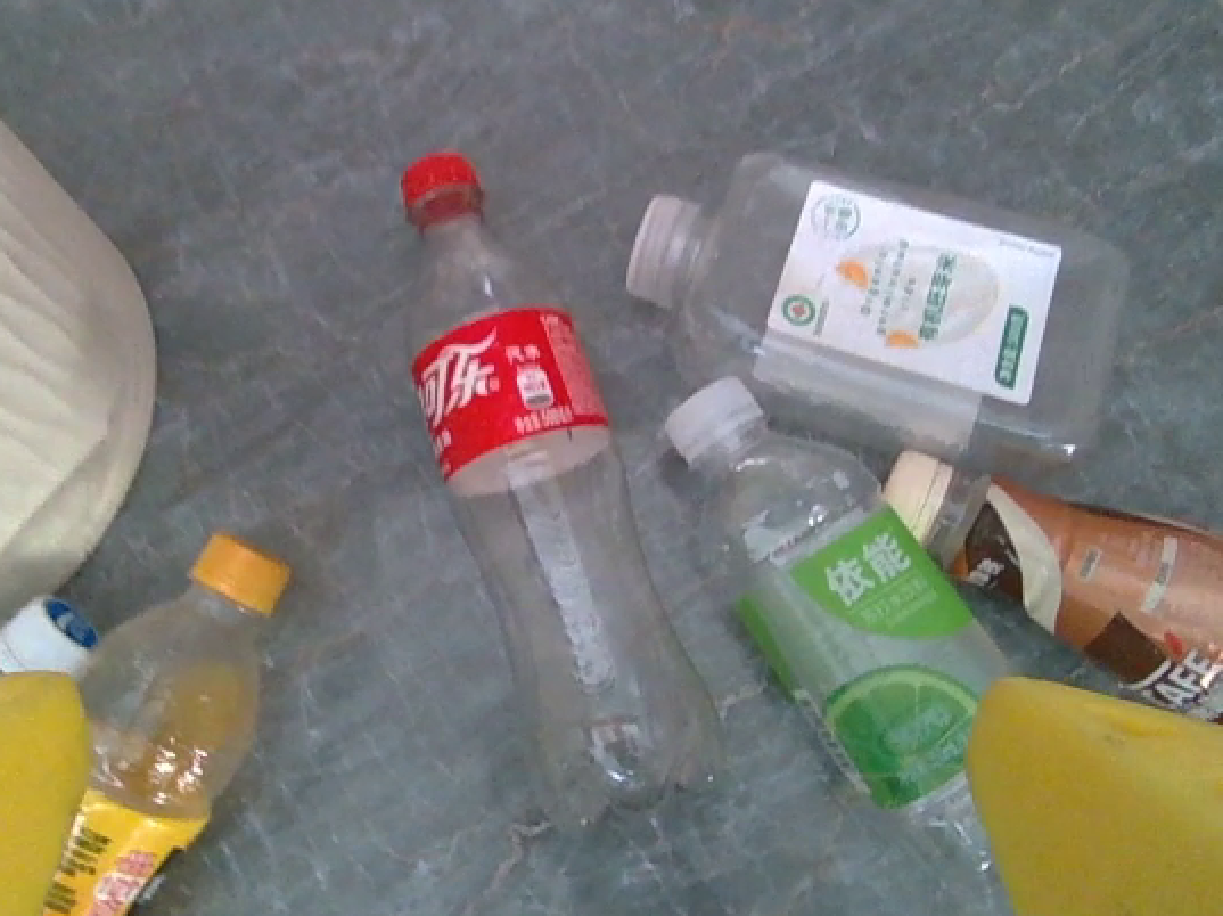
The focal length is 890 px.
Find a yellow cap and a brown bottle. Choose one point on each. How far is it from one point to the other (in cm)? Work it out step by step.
Yellow cap: pixel (251, 577), depth ≈ 30.0 cm
Brown bottle: pixel (1142, 593), depth ≈ 26.5 cm
Offset across the image ≈ 27.8 cm
Depth offset = 30.0 - 26.5 = 3.5 cm
Distance = √(offset across the image² + depth offset²) = √(27.8² + 3.5²) = 28.0 cm
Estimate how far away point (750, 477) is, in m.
0.293
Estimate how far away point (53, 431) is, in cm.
30.2
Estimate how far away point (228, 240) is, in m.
0.393
